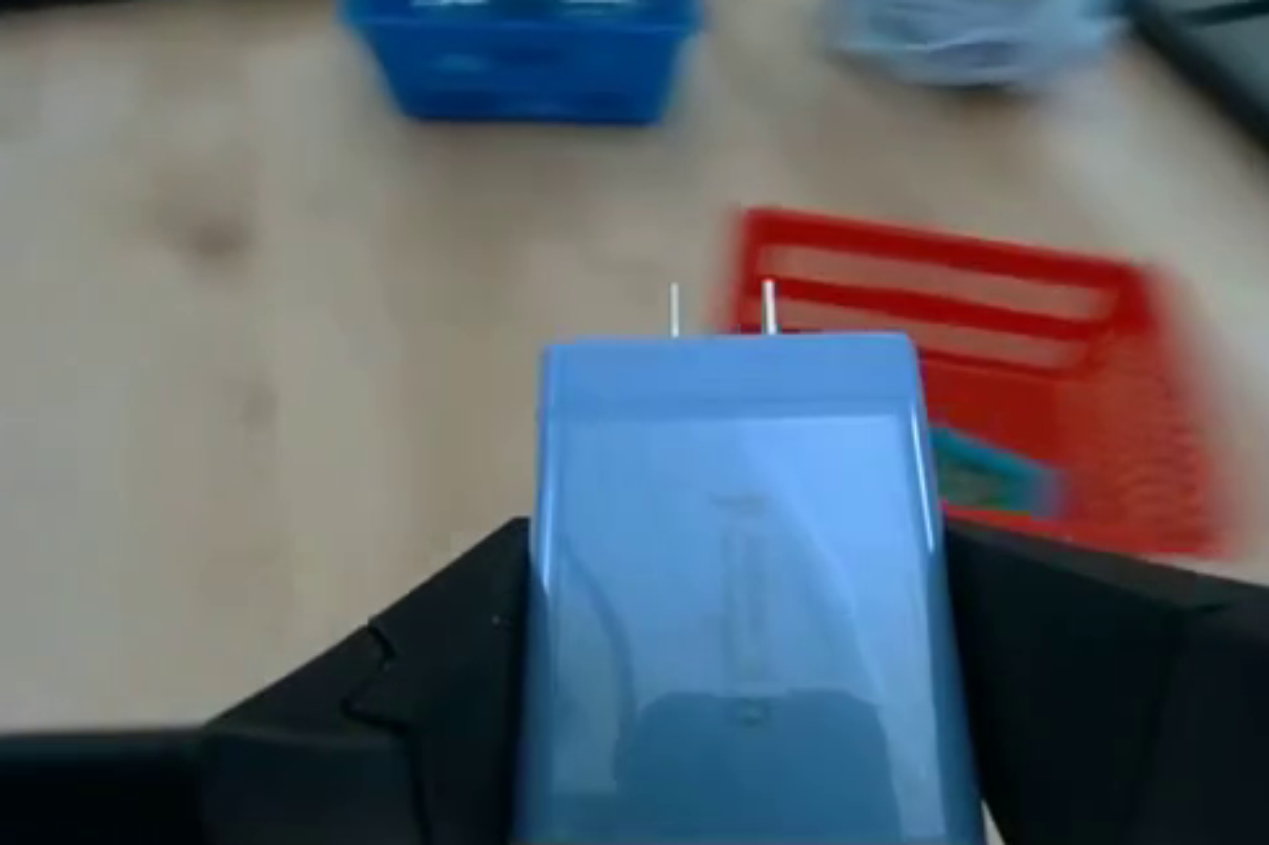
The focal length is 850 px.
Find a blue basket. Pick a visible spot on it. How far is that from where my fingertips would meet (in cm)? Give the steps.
Where the fingertips would meet: at (736, 557), depth ≈ 10.9 cm
Blue basket: at (493, 66), depth ≈ 37.2 cm
Forward = object depth − fingertip depth = 37.2 − 10.9 = 26.3 cm
Right of the fingertips ≈ -8.2 cm
Down from the fingertips ≈ -17.2 cm
Distance = √(forward² + right² + down²) = √(26.3² + (-8.2)² + (-17.2)²) = 32.5 cm
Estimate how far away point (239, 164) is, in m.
0.378
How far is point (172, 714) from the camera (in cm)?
24.6
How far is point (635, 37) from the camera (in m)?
0.364
